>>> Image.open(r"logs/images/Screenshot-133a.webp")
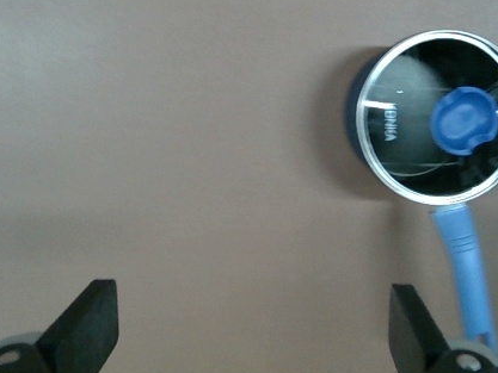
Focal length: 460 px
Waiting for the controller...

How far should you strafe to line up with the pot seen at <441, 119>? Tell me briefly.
147 mm to the right, more or less.
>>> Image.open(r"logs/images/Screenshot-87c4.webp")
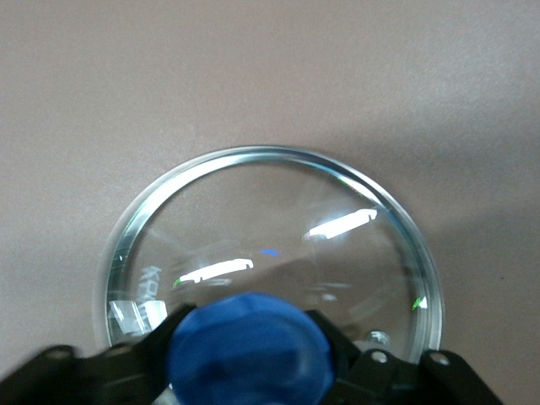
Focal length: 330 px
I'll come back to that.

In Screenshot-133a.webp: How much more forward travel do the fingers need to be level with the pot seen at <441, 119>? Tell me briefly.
243 mm in the pointing direction.
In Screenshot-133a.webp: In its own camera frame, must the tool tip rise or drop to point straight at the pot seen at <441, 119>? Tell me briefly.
Looks like up.
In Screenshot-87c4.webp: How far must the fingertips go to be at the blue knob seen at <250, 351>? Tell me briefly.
46 mm away.
